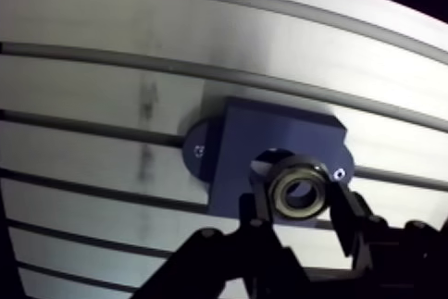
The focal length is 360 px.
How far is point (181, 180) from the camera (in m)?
0.249
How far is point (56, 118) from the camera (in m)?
0.230
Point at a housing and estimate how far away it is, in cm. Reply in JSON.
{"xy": [273, 142], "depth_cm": 21.3}
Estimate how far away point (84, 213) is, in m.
0.258
